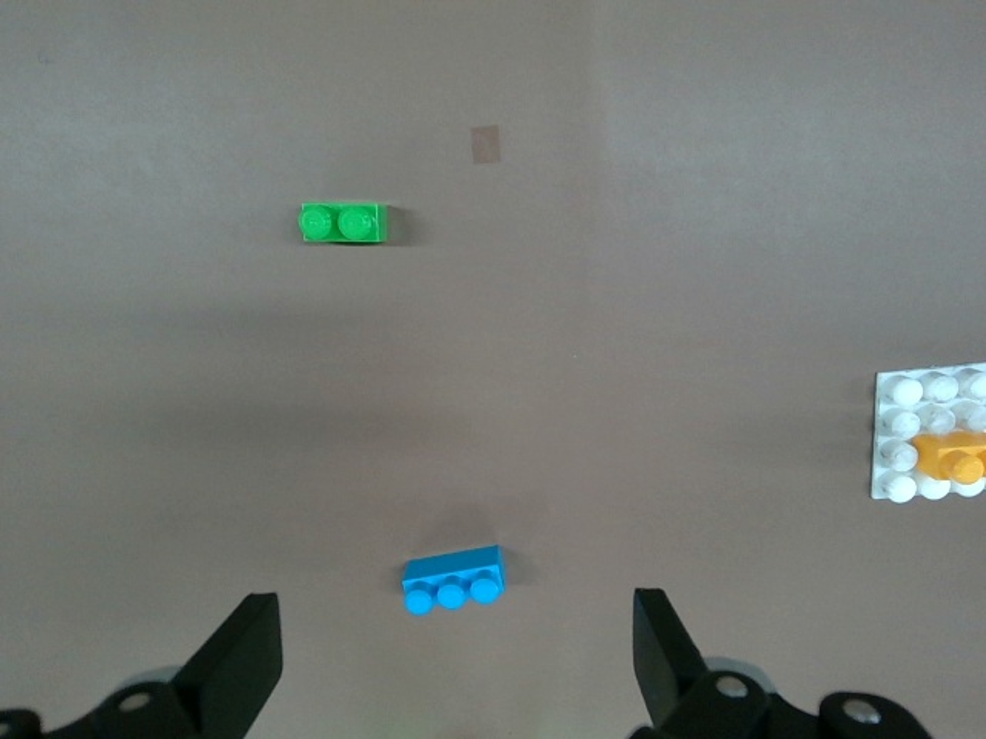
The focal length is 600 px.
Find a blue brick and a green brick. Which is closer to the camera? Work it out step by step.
Blue brick: pixel (453, 578), depth ≈ 57.1 cm
Green brick: pixel (324, 222), depth ≈ 47.5 cm
Comparison: 47.5 < 57.1
Answer: green brick
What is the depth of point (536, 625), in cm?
61.8
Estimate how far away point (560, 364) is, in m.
0.55
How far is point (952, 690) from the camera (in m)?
0.63
